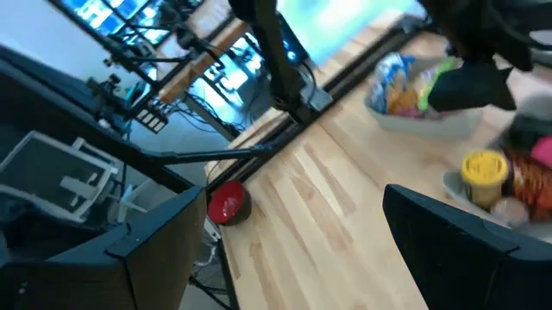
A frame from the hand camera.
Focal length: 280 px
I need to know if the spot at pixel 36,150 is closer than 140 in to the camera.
Yes
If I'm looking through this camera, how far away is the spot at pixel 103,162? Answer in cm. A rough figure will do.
238 cm
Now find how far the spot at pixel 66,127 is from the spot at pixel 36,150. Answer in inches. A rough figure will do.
79 in
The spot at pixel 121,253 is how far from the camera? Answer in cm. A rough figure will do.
6 cm
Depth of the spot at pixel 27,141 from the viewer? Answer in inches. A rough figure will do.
78 in
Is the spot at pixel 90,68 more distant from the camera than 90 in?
Yes
